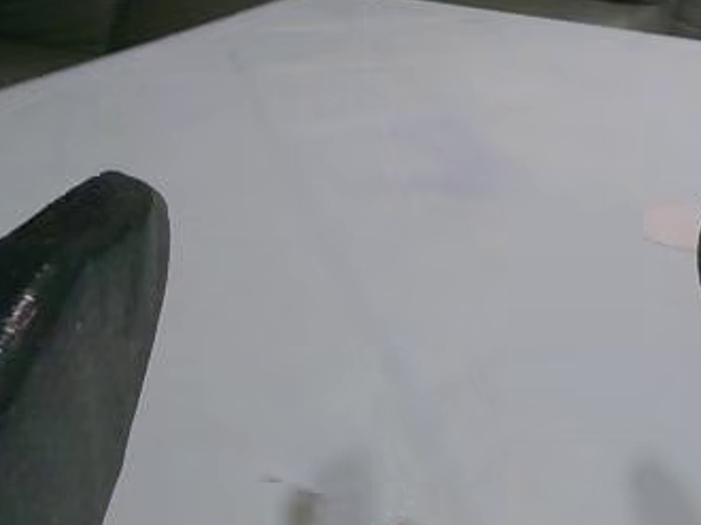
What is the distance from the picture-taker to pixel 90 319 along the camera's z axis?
7.6cm

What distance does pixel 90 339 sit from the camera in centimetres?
7.7

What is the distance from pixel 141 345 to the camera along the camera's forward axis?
0.094 meters

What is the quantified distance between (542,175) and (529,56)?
0.996 feet

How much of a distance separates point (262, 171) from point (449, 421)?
18.9 centimetres

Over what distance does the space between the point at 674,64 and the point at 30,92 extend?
19.97 inches

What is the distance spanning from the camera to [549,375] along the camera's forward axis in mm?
262

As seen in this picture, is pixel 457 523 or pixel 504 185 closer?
pixel 457 523

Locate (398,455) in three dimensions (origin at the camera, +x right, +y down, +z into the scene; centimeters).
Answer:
(1.2, 4.9, 22.8)

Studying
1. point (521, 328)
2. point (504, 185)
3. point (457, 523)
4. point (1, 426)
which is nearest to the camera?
point (1, 426)

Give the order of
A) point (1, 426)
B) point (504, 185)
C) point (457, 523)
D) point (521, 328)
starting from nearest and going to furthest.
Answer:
point (1, 426), point (457, 523), point (521, 328), point (504, 185)

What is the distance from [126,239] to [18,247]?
1.3 centimetres

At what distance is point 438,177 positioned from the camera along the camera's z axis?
1.309 feet

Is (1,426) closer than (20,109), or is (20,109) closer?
(1,426)

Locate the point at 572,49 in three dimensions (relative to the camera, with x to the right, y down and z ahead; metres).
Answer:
(0.188, -0.180, 0.716)

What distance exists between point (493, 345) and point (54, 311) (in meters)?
0.218

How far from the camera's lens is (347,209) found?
14.38 inches

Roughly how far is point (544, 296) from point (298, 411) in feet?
0.353

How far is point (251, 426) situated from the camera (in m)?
0.236

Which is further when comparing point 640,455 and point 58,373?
point 640,455

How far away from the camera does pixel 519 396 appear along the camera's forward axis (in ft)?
0.828

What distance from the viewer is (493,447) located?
23.2 centimetres

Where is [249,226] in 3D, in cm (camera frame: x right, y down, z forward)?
(-4.0, -1.5, 34.6)
